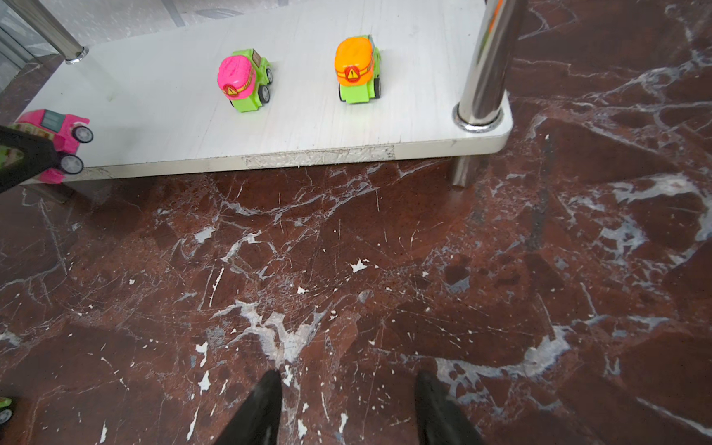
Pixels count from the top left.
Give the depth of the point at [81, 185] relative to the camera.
13.1 in

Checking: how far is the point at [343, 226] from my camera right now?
9.7 in

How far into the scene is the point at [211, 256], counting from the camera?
10.0 in

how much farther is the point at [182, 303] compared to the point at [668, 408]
3.0 in

